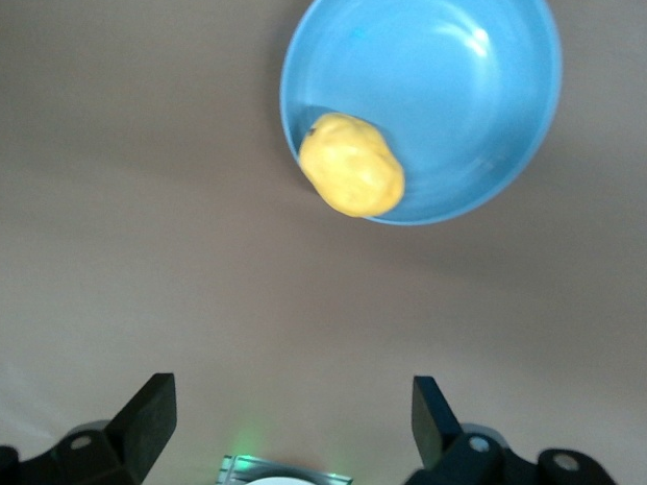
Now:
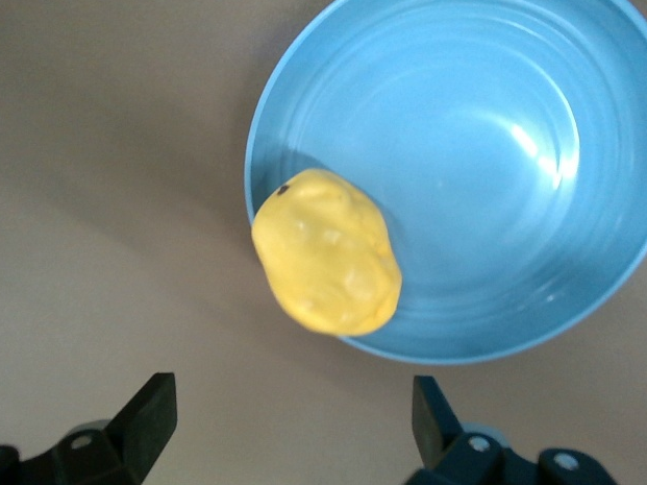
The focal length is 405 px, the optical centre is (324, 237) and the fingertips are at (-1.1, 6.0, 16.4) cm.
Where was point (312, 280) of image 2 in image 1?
[345, 182]
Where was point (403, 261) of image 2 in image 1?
[401, 157]
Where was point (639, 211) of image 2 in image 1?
[543, 82]
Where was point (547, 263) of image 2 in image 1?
[500, 131]
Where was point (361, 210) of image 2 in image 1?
[362, 130]
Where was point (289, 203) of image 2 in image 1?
[318, 139]
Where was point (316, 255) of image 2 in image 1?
[343, 165]
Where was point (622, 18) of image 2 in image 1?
out of view
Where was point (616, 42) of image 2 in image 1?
out of view
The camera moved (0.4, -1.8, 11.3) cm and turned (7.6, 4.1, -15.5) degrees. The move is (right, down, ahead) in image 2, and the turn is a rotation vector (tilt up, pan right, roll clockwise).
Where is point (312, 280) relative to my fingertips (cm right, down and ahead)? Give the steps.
In image 1: (345, 182)
Lens distortion: small
Without the rotation = (345, 182) rotated by (-7.6, -4.1, 15.5) degrees = (323, 239)
Shift in y = 239 − 280 = -41 px
Pixels from centre = 239 − 237 = 2 px
Depth = (focal length × move down − pixels from centre × move ahead) / shift = (405 × (-1.8) − 2 × 11.3) / (-41) = (-729 − 22.6) / (-41) = -751.6 / (-41) = 18.3 cm
Right of the camera = (x − centre x) × depth / focal length = (312 − 324) × 18.3 / 405 = -0.5 cm
Down from the camera = (y − centre y) × depth / focal length = (280 − 237) × 18.3 / 405 = 1.9 cm
Offset = (right, down, depth) − fingertips = (-0.5, 1.9, 18.3) − (-1.1, 6.0, 16.4) = (0.6, -4.1, 1.9) cm
Between the fingers? no
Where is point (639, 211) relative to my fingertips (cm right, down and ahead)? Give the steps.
In image 1: (543, 82)
Lens distortion: small
Without the rotation = (543, 82) rotated by (-7.6, -4.1, 15.5) degrees = (525, 200)
Shift in x = 525 − 639 = -114 px
Pixels from centre = 525 − 324 = 201 px
Depth = (focal length × move right − pixels from centre × move ahead) / shift = (405 × 0.4 − 201 × 11.3) / (-114) = (162 − 2271.3) / (-114) = -2109.3 / (-114) = 18.5 cm
Right of the camera ≈ 14.6 cm
Down from the camera ≈ -1.2 cm
Offset = (right, down, depth) − fingertips = (14.6, -1.2, 18.5) − (-1.1, 6.0, 16.4) = (15.7, -7.2, 2.1) cm
Between the fingers? no
